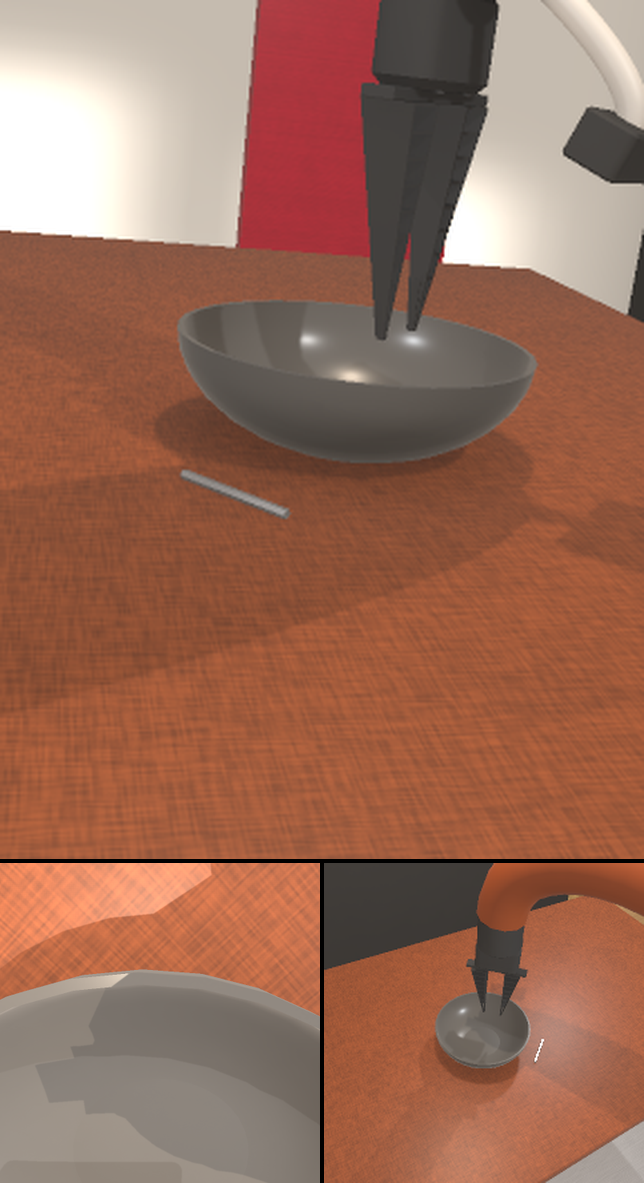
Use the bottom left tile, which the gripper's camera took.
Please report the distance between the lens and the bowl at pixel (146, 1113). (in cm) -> Looks like 17.9 cm.
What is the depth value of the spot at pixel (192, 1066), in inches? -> Estimated at 6.7 in.
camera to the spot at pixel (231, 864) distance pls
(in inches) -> About 5.8 in.
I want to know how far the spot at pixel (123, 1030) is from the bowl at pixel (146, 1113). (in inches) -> Roughly 1.7 in.
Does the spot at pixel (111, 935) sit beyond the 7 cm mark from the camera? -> yes
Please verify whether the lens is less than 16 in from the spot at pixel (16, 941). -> yes
